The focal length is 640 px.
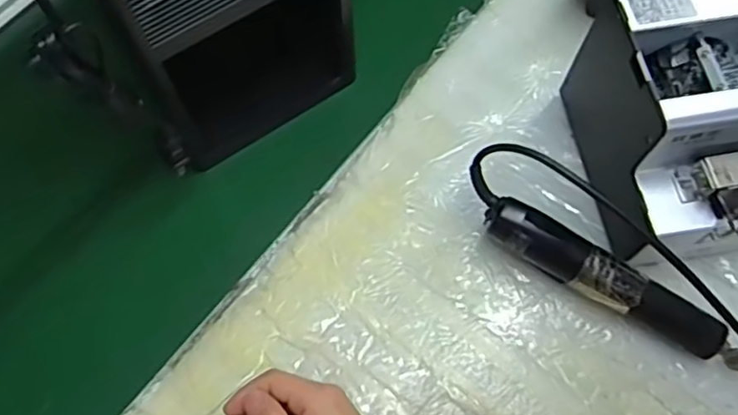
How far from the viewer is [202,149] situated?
59.7cm

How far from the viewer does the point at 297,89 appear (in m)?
0.627

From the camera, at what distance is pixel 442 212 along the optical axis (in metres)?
0.576

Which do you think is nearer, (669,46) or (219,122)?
(669,46)

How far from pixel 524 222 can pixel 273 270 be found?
0.215 metres

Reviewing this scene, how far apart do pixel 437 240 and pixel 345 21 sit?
214 mm

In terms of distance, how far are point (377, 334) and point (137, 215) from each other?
0.267 m

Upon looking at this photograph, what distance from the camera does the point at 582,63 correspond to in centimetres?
56.7

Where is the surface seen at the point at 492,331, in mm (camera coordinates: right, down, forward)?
(102, 102, 530)

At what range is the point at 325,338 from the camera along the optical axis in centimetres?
52.6

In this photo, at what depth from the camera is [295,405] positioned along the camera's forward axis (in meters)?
0.437

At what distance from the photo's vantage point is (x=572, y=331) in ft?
1.737

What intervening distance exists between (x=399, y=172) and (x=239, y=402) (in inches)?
9.86

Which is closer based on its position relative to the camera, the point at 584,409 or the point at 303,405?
the point at 303,405

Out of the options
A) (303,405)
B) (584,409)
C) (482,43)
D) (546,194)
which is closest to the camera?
(303,405)

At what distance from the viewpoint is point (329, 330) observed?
0.528m

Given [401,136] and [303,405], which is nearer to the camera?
[303,405]

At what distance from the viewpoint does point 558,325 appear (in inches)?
20.89

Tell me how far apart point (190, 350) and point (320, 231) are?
14.9 cm

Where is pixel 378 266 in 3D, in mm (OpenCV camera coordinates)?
(8, 51, 551)

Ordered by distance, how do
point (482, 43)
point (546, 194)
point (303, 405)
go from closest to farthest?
point (303, 405) < point (546, 194) < point (482, 43)

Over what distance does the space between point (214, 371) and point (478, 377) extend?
214 mm

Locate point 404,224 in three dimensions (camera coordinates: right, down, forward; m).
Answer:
(0.031, 0.015, 0.569)
